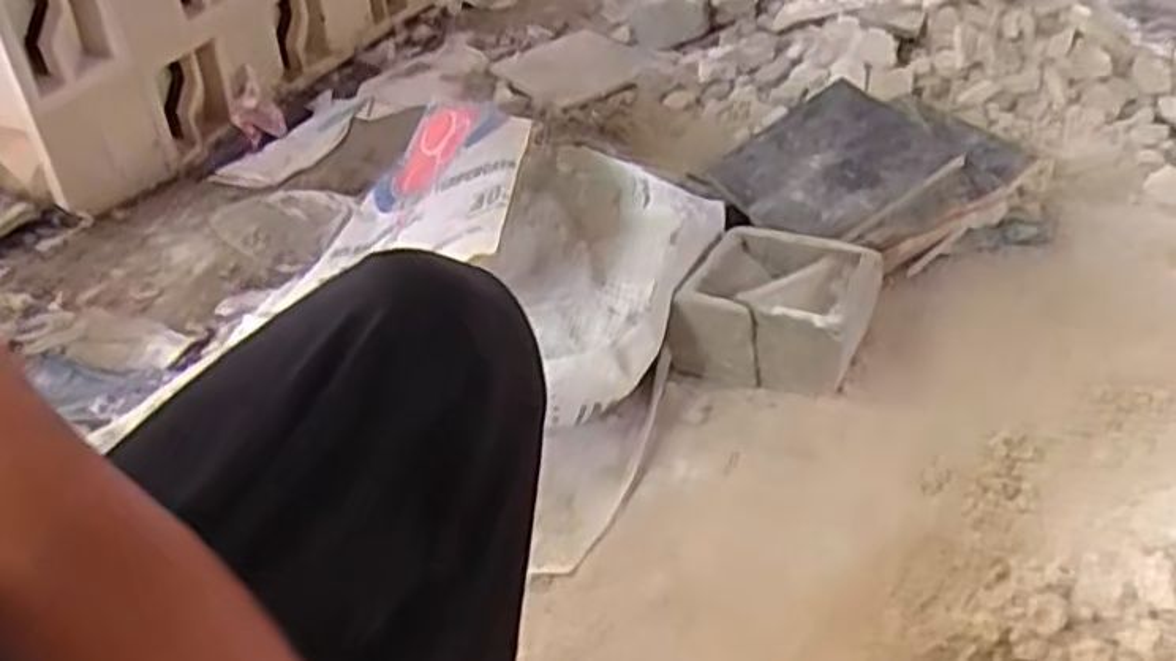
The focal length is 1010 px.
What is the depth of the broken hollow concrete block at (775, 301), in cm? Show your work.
Edge pixels: (671, 308), (875, 308)
Actual size ≈ 24.2 cm
Apparent size = 875 − 671 = 204 px
Depth = focal length × actual size ÷ apparent size = 1010 × 24.2 ÷ 204 = 119.8 cm
